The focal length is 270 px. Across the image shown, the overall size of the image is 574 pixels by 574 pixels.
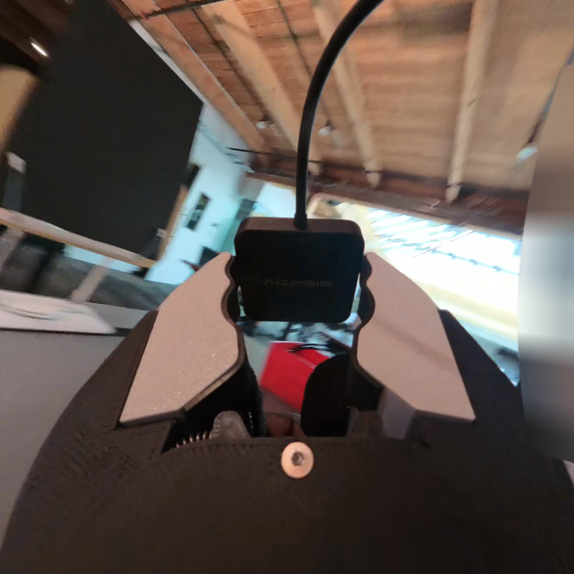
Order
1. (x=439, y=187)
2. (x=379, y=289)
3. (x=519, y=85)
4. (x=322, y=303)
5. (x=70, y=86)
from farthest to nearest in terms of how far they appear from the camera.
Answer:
(x=439, y=187)
(x=519, y=85)
(x=70, y=86)
(x=322, y=303)
(x=379, y=289)

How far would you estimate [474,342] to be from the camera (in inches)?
2.98

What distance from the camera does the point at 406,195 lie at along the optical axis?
176.08 inches

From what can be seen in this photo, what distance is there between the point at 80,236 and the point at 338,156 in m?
5.020

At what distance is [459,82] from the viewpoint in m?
2.472

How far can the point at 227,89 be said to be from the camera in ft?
14.275

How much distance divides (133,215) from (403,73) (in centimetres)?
334.3

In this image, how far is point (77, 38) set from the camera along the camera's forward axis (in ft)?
1.527

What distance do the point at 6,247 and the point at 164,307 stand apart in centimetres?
56.2

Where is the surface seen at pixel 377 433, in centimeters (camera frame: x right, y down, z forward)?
(1.9, 3.0, 5.7)

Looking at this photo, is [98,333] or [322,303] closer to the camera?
[322,303]

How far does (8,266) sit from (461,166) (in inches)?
202.57

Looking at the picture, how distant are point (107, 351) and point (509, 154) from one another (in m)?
4.240

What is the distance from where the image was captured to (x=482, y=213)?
12.573ft

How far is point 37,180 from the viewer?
44.4cm

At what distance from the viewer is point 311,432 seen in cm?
27.3

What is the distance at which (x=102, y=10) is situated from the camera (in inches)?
19.44

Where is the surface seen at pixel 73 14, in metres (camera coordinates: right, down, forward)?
(-0.364, -0.468, 0.459)

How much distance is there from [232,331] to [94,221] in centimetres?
56.7

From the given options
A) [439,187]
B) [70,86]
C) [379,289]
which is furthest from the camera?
[439,187]

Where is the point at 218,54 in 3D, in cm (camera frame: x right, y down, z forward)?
(-92.7, -322.9, 362.7)

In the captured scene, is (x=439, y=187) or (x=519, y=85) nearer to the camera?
(x=519, y=85)
